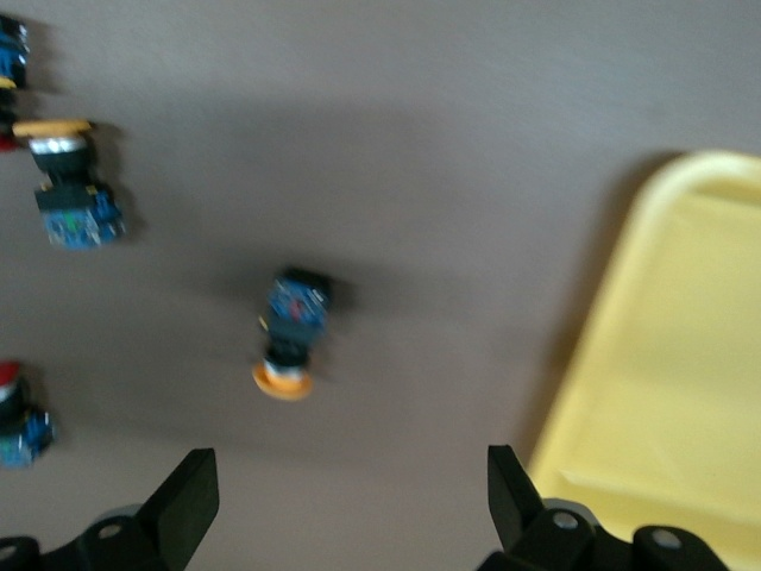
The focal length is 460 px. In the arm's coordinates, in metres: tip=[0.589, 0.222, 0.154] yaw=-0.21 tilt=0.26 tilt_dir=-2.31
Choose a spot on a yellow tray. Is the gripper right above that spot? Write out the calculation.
Yellow tray: at (651, 439)
Where the gripper would land: (394, 302)
Gap right in the image ≈ 0.181 m
Gap up in the image ≈ -0.100 m
Image right, in the arm's axes = (cos(yaw), sin(yaw)) = (cos(-0.21), sin(-0.21)) = (0.978, -0.208)
Image up, in the arm's axes = (-sin(yaw), cos(yaw)) = (0.208, 0.978)
Move = gap right × image right + gap up × image up = 0.181 × (0.978, -0.208) + (-0.100) × (0.208, 0.978) = (0.156, -0.135) m
New position = tip + move = (0.589, 0.222) + (0.156, -0.135) = (0.745, 0.087) m
Distance to move = √(0.156² + (-0.135)²) = 0.206 m
Lined up (within 0.02 m)? 0.206 ≥ 0.02, so no
